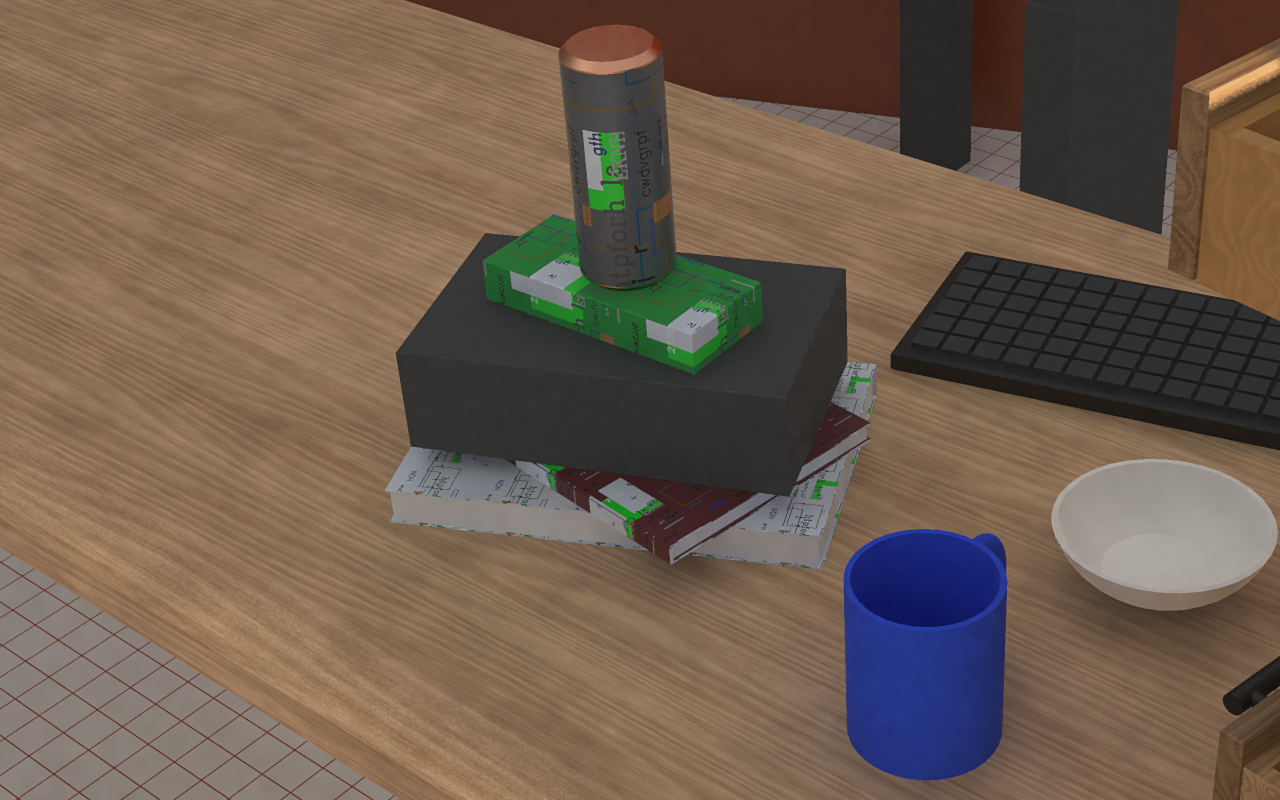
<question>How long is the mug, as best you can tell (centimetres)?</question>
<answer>around 12cm</answer>
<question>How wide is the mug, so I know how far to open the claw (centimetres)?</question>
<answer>around 7cm</answer>
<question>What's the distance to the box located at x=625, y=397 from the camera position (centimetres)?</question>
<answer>around 111cm</answer>
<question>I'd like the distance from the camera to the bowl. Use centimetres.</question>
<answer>around 111cm</answer>
